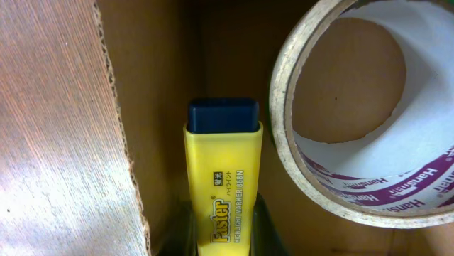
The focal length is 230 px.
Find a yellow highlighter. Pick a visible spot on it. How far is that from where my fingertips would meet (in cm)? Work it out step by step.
Where the fingertips would meet: pixel (224, 211), depth ≈ 9.5 cm
Yellow highlighter: pixel (223, 128), depth ≈ 7.1 cm
Ahead = object depth - fingertip depth = 7.1 - 9.5 = -2.4 cm
Right of the fingertips ≈ 0.0 cm
Down from the fingertips ≈ -3.4 cm
Straight-line distance = √(ahead² + right² + down²) = √((-2.4)² + 0.0² + (-3.4)²) = 4.2 cm
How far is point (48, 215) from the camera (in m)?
0.215
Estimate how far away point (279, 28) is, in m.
0.139
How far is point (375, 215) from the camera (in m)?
0.085
